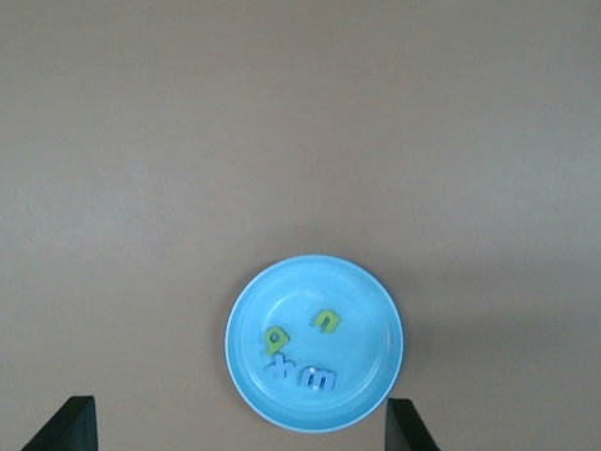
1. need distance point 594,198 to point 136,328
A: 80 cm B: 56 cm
B
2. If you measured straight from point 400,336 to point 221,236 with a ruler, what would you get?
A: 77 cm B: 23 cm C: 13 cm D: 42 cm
B
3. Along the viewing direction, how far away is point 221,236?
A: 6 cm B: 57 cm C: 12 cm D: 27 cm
B
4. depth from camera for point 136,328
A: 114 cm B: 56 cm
B
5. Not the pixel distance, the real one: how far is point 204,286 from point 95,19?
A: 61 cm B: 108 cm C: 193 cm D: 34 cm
D
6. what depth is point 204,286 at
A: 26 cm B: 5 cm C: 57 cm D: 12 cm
C
